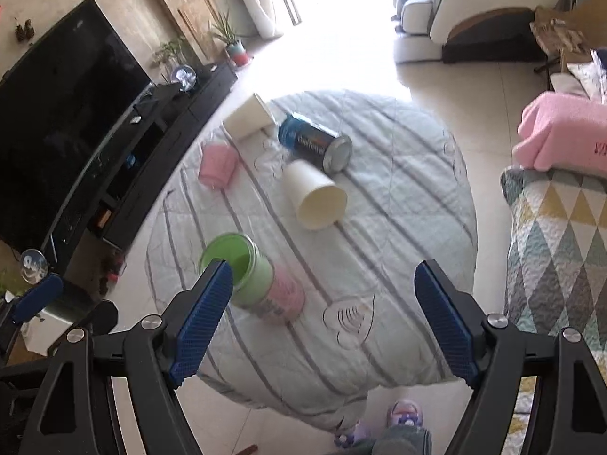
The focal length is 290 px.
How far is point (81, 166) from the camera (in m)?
1.312
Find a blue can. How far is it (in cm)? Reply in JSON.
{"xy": [321, 145], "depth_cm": 41.5}
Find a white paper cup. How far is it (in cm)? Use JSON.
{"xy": [318, 200], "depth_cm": 36.9}
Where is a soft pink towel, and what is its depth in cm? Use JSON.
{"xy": [566, 130], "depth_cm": 54.4}
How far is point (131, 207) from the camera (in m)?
1.481
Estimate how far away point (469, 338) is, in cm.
7.0
